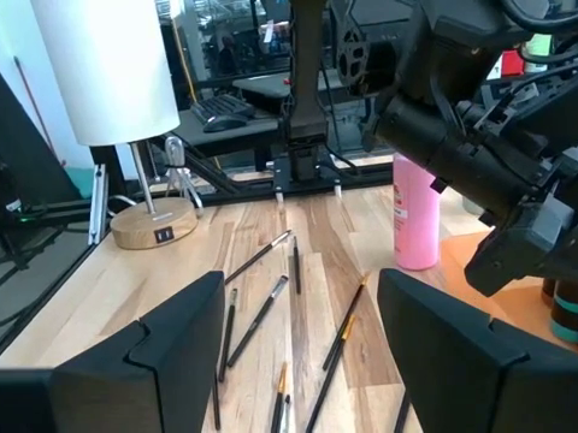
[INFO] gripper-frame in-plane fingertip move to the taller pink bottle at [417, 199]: 14.6 cm right / 7.4 cm down
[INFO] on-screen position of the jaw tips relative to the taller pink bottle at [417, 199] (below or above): below
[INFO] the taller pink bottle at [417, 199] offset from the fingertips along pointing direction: 30.6 cm
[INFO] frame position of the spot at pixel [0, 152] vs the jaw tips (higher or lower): higher
